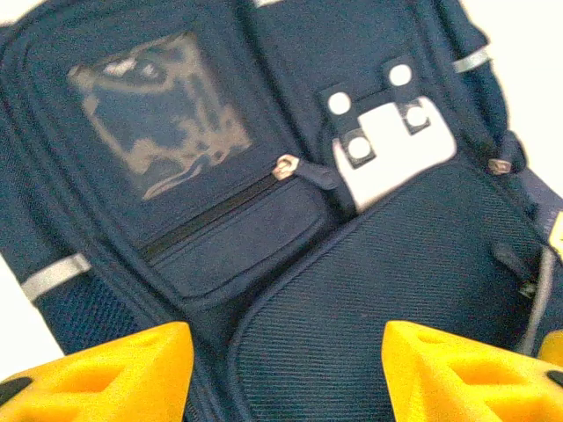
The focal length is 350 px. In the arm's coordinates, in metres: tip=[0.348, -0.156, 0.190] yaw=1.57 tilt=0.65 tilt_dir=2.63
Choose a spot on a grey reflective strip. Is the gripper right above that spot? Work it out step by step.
Grey reflective strip: at (73, 265)
Spot straight below the gripper: (223, 295)
Offset right in the image ≈ -0.073 m
Offset up in the image ≈ 0.017 m
Image right, in the arm's axes = (cos(yaw), sin(yaw)) = (cos(1.57), sin(1.57)) = (0.001, 1.000)
Image up, in the arm's axes = (-sin(yaw), cos(yaw)) = (-1.000, 0.001)
Move = offset right × image right + offset up × image up = -0.073 × (0.001, 1.000) + 0.017 × (-1.000, 0.001) = (-0.017, -0.073) m
Goal = tip + move = (0.348, -0.156) + (-0.017, -0.073) = (0.331, -0.229) m
Length of the move = √((-0.017)² + (-0.073)²) = 0.075 m
Lined up (within 0.02 m)? 0.075 ≥ 0.02, so no
